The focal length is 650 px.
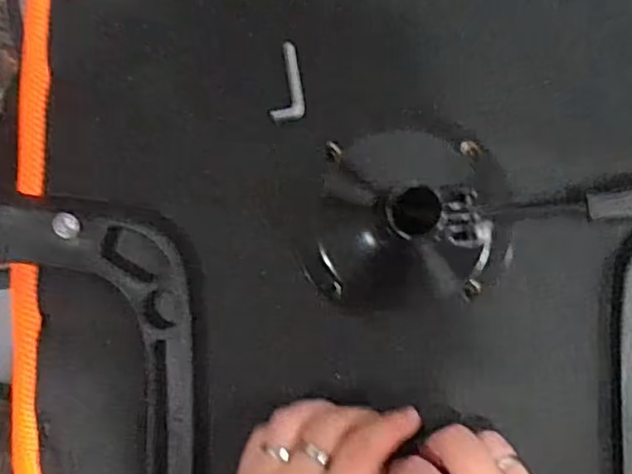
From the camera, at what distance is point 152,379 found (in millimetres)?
367

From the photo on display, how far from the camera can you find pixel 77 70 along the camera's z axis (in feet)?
1.25

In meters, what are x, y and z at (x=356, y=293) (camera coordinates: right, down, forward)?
(0.025, 0.035, 0.401)

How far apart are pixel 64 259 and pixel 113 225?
33 millimetres

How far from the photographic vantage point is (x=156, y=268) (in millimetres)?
368

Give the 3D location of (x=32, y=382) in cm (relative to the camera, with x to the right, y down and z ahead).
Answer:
(-16.2, 8.3, 37.1)

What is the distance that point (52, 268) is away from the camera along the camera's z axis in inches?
14.54

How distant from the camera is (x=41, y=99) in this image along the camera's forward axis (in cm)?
38.4

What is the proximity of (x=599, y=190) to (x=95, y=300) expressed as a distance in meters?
0.29

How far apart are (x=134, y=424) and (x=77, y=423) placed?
33mm

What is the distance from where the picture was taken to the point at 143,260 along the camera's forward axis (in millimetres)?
369

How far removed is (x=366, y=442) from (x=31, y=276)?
212mm

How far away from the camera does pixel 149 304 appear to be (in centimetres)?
36.8

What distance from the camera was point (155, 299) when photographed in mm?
368

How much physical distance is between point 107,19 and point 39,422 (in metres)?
0.24

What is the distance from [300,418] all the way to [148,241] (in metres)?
0.13

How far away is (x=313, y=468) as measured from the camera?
32.4 centimetres

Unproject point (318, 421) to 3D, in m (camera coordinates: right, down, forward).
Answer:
(0.001, 0.096, 0.338)
